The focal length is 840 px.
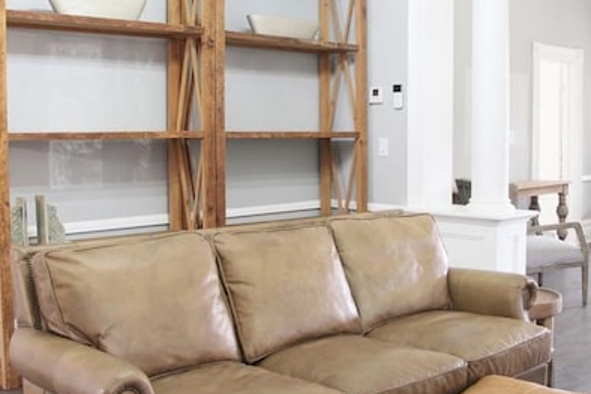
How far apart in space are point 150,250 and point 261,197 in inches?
102

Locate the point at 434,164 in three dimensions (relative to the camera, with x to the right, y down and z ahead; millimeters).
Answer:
(881, -209, 5306)

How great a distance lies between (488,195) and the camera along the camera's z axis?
4962mm

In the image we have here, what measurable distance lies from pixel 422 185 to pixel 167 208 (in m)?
1.57

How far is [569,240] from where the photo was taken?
8167mm

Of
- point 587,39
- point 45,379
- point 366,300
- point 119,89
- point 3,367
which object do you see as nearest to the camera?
point 45,379

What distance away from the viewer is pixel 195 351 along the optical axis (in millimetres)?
2787

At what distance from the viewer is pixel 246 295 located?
299cm

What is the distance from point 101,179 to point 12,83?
693 millimetres

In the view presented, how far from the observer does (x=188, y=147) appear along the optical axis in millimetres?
4977

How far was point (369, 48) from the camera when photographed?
18.0 feet

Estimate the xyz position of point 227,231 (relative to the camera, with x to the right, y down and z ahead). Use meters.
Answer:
(-0.25, 0.13, 3.13)

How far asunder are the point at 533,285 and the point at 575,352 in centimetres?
113

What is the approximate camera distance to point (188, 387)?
255cm

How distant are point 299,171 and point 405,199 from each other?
2.51 ft

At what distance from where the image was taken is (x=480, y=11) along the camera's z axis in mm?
4908

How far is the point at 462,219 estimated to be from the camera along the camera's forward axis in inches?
197

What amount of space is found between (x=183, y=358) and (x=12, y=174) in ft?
6.69

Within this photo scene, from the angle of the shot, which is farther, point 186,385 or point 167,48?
point 167,48

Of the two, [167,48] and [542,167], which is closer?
[167,48]

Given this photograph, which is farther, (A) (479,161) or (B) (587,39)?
(B) (587,39)

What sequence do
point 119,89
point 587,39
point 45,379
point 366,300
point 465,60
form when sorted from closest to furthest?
point 45,379, point 366,300, point 119,89, point 465,60, point 587,39

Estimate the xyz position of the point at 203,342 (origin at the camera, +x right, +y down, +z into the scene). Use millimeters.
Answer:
(-301, 477, 2814)
